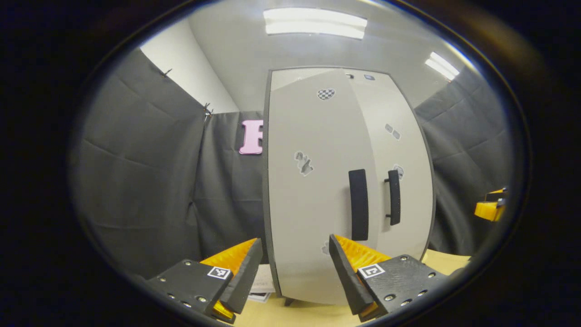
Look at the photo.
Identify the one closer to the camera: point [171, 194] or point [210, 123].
Point [171, 194] is closest.
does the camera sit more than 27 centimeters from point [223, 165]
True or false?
True
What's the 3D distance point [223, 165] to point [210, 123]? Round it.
~17 centimeters
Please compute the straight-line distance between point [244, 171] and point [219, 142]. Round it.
Around 13 centimeters.
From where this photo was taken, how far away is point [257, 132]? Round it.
Close to 40 centimeters.
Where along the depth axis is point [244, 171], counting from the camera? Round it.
I'd say 38 centimeters.
